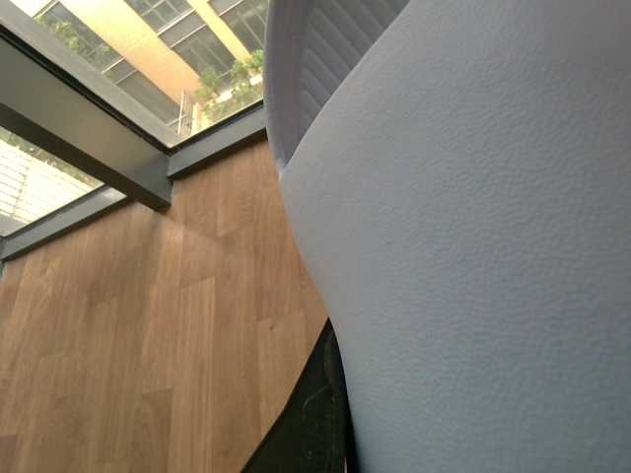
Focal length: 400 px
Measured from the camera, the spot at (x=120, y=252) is 1104 millimetres away.
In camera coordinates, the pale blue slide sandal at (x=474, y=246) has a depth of 62 millimetres.
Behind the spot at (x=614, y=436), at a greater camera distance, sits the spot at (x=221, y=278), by 817 millimetres.
